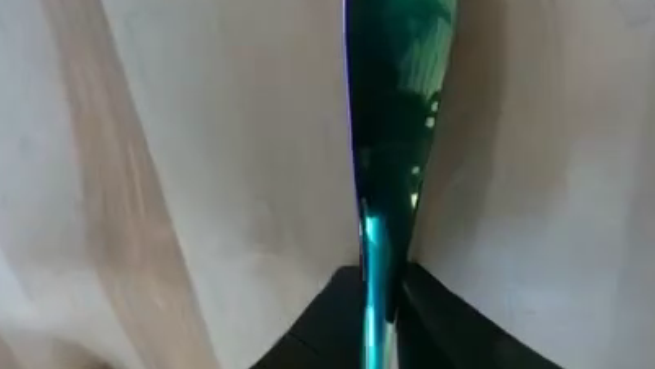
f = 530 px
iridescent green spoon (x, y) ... (401, 15)
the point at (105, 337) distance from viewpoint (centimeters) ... 11.7
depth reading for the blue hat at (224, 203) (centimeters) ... blue hat not visible
